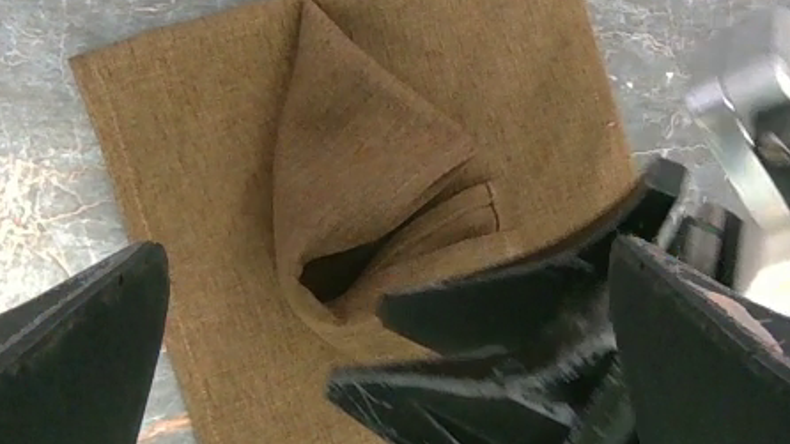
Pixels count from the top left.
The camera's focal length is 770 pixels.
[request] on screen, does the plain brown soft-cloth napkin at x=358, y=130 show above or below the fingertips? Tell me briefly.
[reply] The plain brown soft-cloth napkin at x=358, y=130 appears above the fingertips in the photo.
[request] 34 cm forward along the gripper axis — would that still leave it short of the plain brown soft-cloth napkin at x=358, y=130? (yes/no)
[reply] no
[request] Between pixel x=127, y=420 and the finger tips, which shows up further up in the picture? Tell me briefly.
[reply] In the picture, the finger tips appear further up.
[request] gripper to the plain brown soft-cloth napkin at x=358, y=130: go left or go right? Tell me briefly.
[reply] The plain brown soft-cloth napkin at x=358, y=130 lies to the gripper's left.
